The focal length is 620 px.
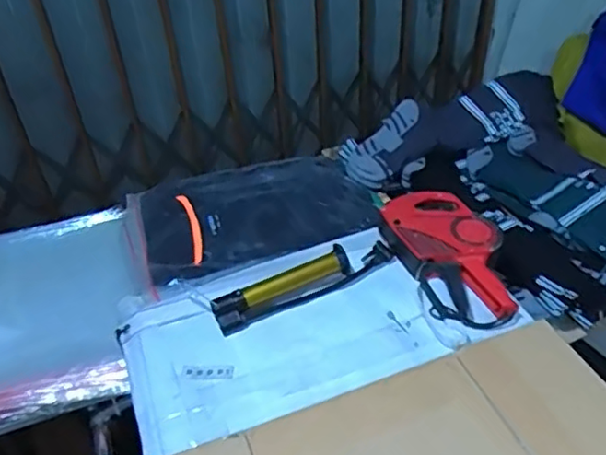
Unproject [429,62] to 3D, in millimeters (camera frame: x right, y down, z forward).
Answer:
(438, -572, 2140)

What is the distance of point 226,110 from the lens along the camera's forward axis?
201.0 cm

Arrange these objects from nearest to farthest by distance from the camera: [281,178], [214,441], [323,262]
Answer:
[214,441], [323,262], [281,178]

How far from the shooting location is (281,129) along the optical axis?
2.093m

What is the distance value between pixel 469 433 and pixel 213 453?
0.862 feet

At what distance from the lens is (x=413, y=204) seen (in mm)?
870

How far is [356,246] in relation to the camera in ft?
2.865

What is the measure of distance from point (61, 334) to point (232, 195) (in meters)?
0.333

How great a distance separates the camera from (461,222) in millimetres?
834

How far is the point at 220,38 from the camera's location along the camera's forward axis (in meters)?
1.872

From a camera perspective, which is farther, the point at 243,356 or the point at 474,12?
the point at 474,12

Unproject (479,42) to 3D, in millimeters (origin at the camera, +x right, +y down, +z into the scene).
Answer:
(593, -621, 2080)

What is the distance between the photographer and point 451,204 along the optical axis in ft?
2.843

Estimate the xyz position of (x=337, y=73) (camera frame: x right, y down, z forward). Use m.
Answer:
(0.115, -0.512, 2.051)

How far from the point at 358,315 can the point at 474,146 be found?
51.1cm

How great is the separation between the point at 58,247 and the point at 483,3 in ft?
5.167

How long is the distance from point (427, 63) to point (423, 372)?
164.6 cm

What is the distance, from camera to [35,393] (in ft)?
2.587

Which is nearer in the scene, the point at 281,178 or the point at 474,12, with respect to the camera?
the point at 281,178

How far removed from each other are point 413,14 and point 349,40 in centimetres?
23.3

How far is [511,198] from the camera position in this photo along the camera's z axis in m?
1.090

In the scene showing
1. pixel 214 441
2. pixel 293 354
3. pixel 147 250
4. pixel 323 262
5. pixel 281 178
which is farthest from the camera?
pixel 281 178

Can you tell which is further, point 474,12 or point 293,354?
point 474,12
